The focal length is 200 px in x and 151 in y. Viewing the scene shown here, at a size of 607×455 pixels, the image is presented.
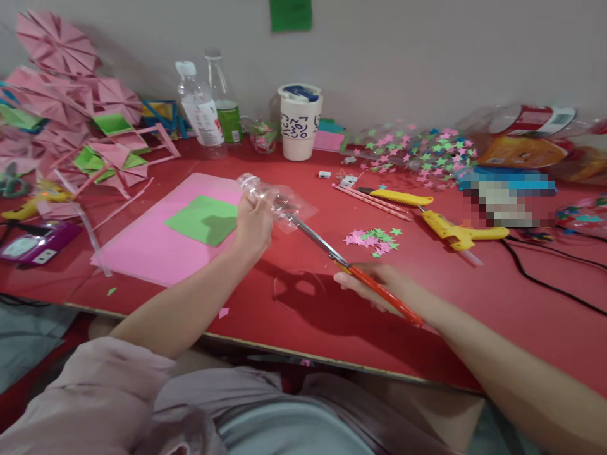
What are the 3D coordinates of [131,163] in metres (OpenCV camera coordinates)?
(-0.353, -0.174, 0.375)

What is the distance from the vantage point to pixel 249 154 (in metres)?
0.51

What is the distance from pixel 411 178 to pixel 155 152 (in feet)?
2.15

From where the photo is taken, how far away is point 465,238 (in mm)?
363

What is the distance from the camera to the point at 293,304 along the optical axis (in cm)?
28.3

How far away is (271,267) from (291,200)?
0.14 meters

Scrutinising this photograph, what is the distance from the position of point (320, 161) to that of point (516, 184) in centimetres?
42.8

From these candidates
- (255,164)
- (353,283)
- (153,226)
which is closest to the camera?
(353,283)

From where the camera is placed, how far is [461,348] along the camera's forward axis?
21.0cm

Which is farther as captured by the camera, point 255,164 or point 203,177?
point 255,164

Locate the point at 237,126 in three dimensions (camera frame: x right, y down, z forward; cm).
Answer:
(-15.8, -31.5, 45.8)

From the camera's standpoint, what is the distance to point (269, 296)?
0.29 m

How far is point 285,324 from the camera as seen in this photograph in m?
0.27

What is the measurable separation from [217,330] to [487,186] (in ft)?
2.06

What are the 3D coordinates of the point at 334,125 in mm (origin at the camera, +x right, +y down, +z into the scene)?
(74, -326, 495)

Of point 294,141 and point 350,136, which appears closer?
point 294,141

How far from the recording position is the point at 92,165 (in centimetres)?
31.9

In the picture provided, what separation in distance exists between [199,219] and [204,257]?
103 mm

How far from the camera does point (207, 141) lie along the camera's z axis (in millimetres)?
433

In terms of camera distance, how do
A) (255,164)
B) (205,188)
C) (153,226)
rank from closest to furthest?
(153,226)
(205,188)
(255,164)

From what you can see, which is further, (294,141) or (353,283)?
(294,141)

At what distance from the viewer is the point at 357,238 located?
1.194 ft

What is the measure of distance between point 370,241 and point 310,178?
234 millimetres
